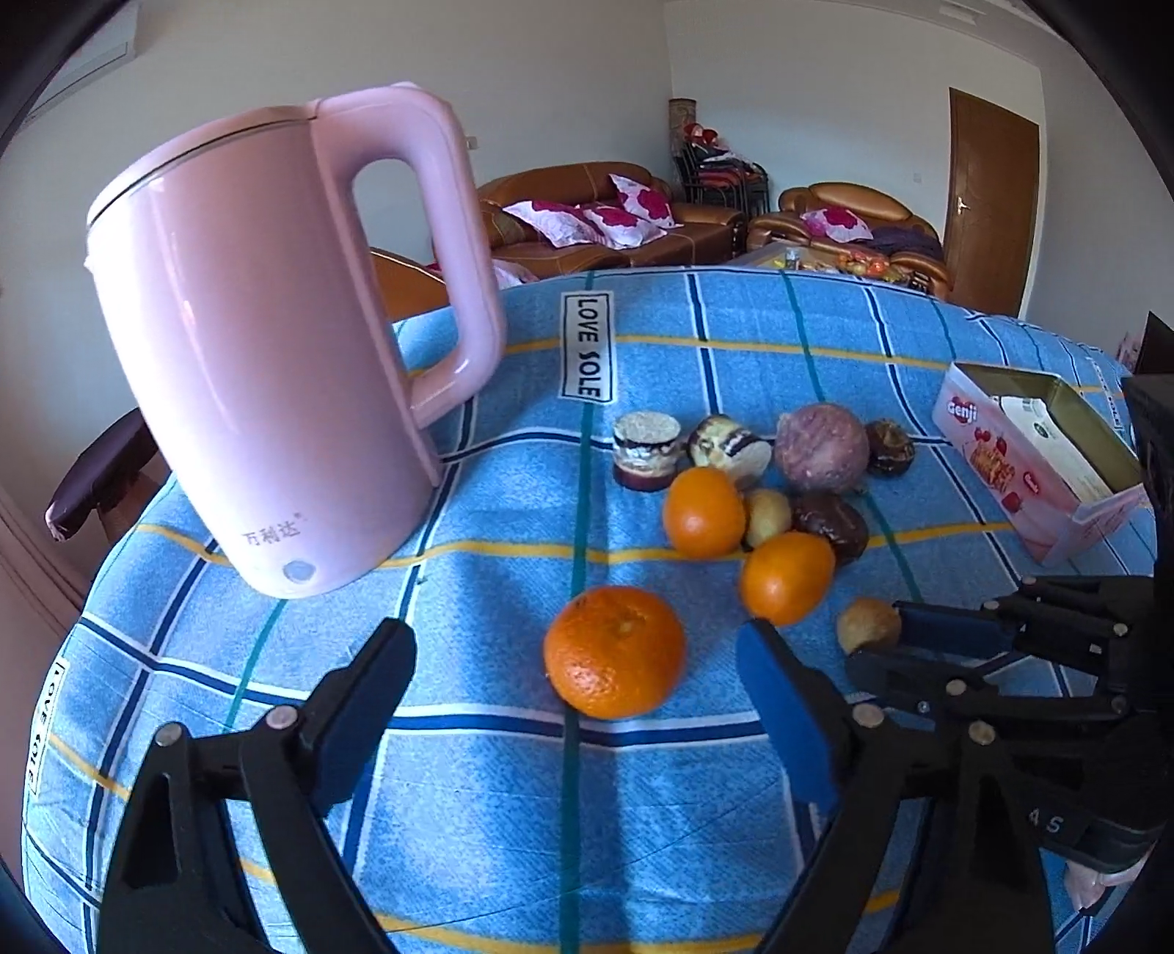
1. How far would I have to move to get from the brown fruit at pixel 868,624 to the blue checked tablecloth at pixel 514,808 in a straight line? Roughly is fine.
14cm
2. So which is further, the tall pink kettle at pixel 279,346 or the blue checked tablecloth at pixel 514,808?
the tall pink kettle
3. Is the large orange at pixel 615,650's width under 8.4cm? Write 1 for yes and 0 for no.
1
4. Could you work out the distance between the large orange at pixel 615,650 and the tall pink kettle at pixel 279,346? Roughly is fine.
16cm
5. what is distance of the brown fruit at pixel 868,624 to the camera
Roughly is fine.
13cm
